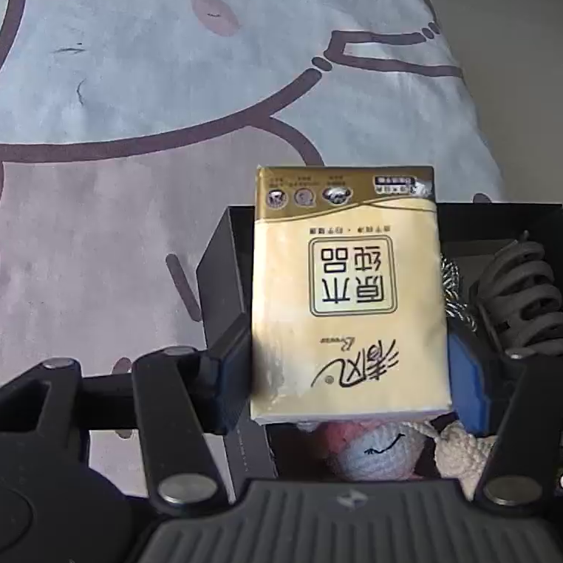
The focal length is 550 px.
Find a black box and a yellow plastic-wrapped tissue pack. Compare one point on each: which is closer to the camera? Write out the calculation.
Black box: pixel (472, 233), depth ≈ 30.4 cm
Yellow plastic-wrapped tissue pack: pixel (349, 309), depth ≈ 13.7 cm
Compare the depths: 13.7 < 30.4
Closer to the camera: yellow plastic-wrapped tissue pack
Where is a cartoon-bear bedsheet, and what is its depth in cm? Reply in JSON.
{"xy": [25, 86], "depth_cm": 27.1}
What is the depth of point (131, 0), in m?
0.334
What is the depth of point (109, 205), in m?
0.262
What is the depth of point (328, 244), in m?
0.144
